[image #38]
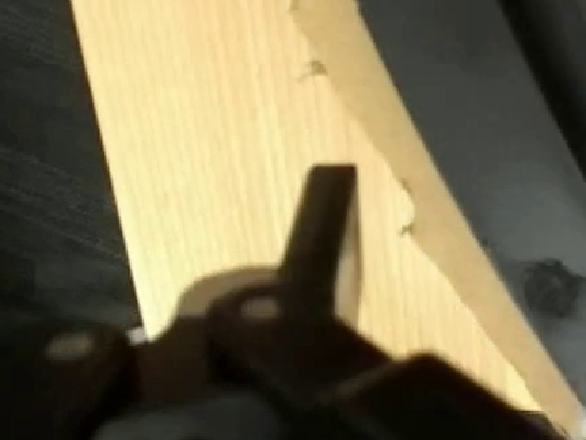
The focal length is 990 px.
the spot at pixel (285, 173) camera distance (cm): 29.6
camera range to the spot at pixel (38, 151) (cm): 150.9
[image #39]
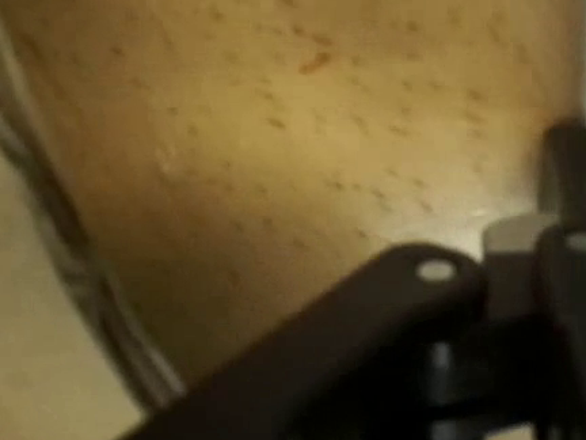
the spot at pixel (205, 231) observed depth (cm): 17.3
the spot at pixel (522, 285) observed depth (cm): 12.0
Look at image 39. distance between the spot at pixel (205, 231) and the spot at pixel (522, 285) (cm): 6.8
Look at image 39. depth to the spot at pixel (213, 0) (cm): 15.3
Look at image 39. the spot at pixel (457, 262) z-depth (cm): 11.9
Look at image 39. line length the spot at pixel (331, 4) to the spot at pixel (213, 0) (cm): 1.8
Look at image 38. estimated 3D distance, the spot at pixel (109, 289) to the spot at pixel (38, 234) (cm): 13.3
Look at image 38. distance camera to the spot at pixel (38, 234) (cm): 157.9
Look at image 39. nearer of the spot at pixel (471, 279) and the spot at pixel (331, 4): spot at pixel (471, 279)
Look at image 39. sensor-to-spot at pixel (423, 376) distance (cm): 11.2
